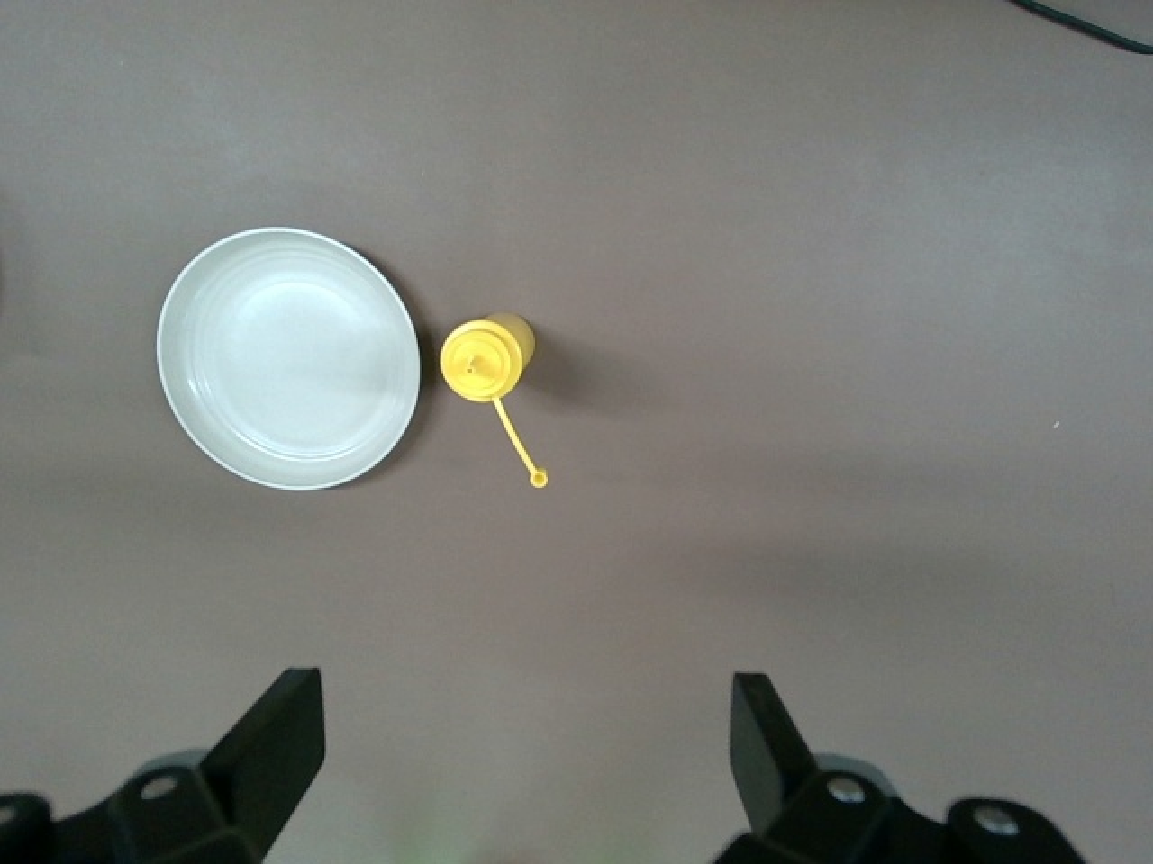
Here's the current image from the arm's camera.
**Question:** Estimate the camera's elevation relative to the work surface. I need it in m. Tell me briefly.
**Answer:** The camera is at 0.546 m.

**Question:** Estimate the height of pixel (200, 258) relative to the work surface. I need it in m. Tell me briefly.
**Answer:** Its height is 0.025 m.

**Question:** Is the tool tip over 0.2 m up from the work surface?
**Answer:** Yes.

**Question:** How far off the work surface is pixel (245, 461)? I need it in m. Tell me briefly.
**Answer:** Its height is 0.016 m.

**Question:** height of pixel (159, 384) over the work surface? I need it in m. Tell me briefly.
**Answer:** Its height is 0.000 m.

